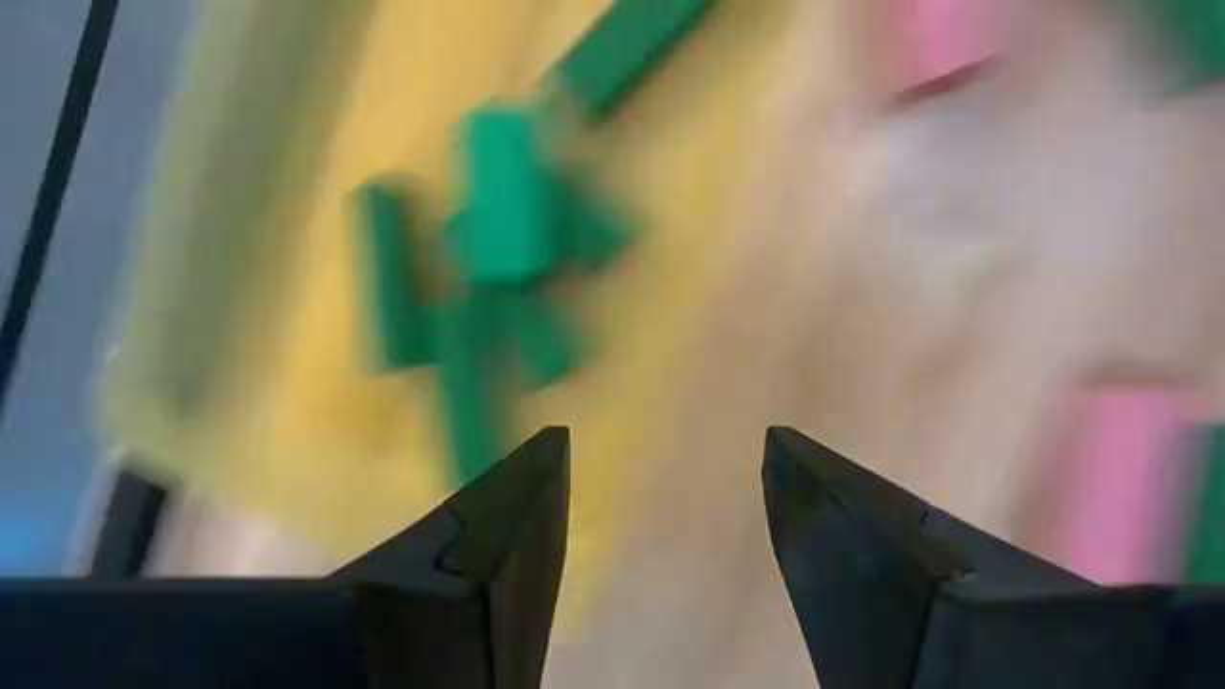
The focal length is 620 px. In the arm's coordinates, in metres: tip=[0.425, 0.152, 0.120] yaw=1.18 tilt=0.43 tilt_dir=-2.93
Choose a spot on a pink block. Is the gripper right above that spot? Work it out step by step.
Pink block: at (1124, 485)
Where the gripper would land: (731, 401)
Error right in the image ≈ 0.123 m
Error up in the image ≈ -0.023 m
Image right, in the arm's axes = (cos(yaw), sin(yaw)) = (cos(1.18), sin(1.18)) = (0.381, 0.925)
Image up, in the arm's axes = (-sin(yaw), cos(yaw)) = (-0.925, 0.381)
Move = error right × image right + error up × image up = 0.123 × (0.381, 0.925) + (-0.023) × (-0.925, 0.381) = (0.068, 0.105) m
Goal = tip + move = (0.425, 0.152) + (0.068, 0.105) = (0.493, 0.257) m
Length of the move = √(0.068² + 0.105²) = 0.125 m
Lined up (within 0.02 m)? 0.125 ≥ 0.02, so no
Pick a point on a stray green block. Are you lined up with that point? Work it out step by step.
Stray green block: at (508, 238)
Where the gripper would land: (731, 401)
Error right in the image ≈ -0.074 m
Error up in the image ≈ 0.059 m
Image right, in the arm's axes = (cos(yaw), sin(yaw)) = (cos(1.18), sin(1.18)) = (0.381, 0.925)
Image up, in the arm's axes = (-sin(yaw), cos(yaw)) = (-0.925, 0.381)
Move = error right × image right + error up × image up = -0.074 × (0.381, 0.925) + 0.059 × (-0.925, 0.381) = (-0.083, -0.046) m
Goal = tip + move = (0.425, 0.152) + (-0.083, -0.046) = (0.342, 0.106) m
Length of the move = √((-0.083)² + (-0.046)²) = 0.095 m
Lined up (within 0.02 m)? 0.095 ≥ 0.02, so no
